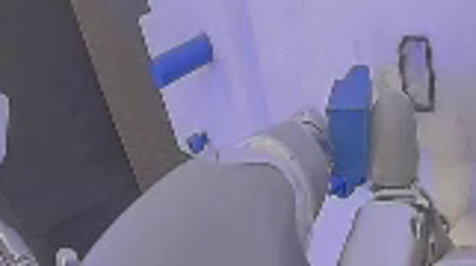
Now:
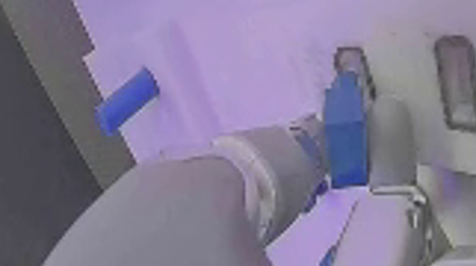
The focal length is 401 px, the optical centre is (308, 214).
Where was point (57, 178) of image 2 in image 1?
[83, 142]
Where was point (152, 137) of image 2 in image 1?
[196, 103]
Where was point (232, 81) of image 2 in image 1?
[289, 59]
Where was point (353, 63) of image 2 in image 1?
[415, 53]
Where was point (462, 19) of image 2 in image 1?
out of view
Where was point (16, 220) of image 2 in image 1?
[36, 173]
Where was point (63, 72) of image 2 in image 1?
[112, 29]
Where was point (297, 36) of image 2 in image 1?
[366, 21]
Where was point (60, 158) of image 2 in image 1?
[89, 123]
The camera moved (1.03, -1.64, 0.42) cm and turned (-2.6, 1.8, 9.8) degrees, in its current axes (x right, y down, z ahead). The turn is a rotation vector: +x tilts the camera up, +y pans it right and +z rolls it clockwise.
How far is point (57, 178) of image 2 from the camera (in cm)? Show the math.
Same point in image 1: (83, 142)
Lens distortion: too large to triangulate
Depth by eye ≈ 98.9 cm
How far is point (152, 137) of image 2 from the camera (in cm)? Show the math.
Same point in image 1: (196, 103)
Lens distortion: too large to triangulate
Depth by eye ≈ 27.3 cm
